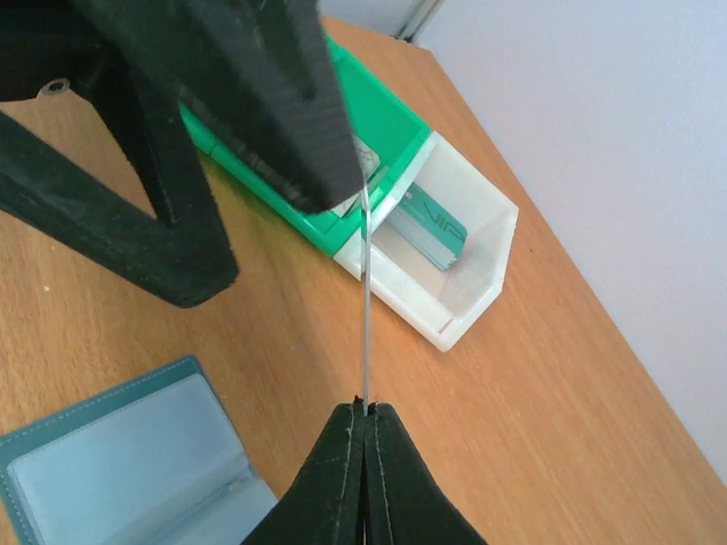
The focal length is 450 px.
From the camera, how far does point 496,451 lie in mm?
372

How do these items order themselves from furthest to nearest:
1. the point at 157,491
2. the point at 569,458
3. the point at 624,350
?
the point at 624,350, the point at 569,458, the point at 157,491

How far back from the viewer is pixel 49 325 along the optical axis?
241 mm

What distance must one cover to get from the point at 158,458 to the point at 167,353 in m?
0.06

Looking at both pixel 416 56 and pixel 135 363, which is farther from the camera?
pixel 416 56

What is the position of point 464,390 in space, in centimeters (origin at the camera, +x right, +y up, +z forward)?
(9.0, -10.5, 38.9)

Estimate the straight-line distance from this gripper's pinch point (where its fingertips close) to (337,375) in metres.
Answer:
0.23

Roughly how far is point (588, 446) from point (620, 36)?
1.664 feet

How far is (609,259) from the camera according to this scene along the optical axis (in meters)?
0.62

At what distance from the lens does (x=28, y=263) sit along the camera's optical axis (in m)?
0.25

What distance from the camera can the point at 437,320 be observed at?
14.11 inches

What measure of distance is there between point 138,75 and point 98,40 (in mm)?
11

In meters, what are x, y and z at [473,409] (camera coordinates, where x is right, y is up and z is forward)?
(0.097, -0.120, 0.383)

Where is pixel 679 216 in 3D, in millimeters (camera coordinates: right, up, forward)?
(399, 66, 551)

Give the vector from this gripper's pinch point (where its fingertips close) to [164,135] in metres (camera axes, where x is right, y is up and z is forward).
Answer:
(-0.043, 0.063, 0.000)

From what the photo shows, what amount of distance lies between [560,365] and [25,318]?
0.48 meters

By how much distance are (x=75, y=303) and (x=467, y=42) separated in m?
0.72

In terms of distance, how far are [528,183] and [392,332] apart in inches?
17.20

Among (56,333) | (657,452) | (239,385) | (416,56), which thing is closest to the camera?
(56,333)

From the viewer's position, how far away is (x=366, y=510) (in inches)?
2.57

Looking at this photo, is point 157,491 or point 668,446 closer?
point 157,491

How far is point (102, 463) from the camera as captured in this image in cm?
21.2

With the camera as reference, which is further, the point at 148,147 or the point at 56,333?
the point at 56,333

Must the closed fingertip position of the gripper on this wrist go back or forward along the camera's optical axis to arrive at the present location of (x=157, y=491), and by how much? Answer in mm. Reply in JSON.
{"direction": "forward", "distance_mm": 122}

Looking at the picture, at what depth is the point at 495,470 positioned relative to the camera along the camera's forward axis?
0.36m

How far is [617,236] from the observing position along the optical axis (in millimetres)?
610

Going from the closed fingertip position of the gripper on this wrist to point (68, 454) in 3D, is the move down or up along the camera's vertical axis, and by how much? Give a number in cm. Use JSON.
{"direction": "down", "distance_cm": 5.3}
